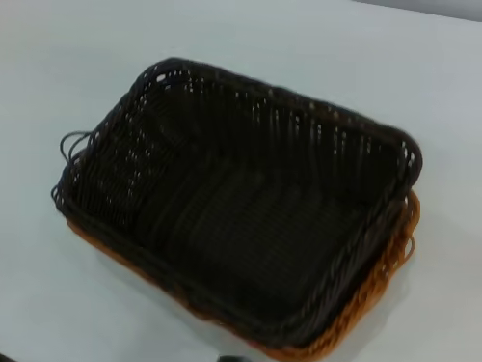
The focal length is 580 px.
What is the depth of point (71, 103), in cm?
78.6
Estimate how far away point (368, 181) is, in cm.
53.0
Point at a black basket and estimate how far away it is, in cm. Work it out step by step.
Position in the image: (251, 213)
Endpoints: (121, 100), (369, 269)
Apparent size = √((369 - 121)² + (269 - 100)²) = 300 px
Physical size ≈ 29.8 cm
Distance from the camera = focal length · physical size / apparent size = 580 · 29.8 / 300 = 57.6 cm
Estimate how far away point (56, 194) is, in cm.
58.2
